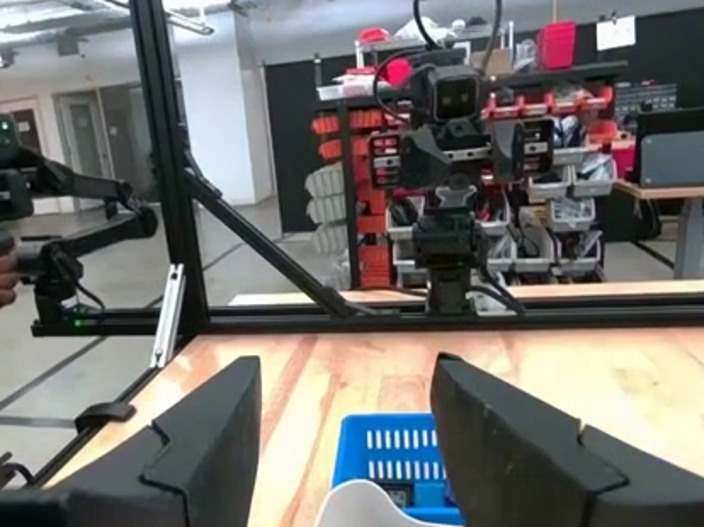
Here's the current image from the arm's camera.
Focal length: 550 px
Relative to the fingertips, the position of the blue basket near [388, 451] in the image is lower.
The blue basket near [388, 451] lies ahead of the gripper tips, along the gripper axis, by 25 cm.
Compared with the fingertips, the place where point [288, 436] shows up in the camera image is lower.
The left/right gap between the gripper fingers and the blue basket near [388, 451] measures 6 cm to the right.
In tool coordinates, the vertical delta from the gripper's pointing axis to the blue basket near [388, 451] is 21 cm down.
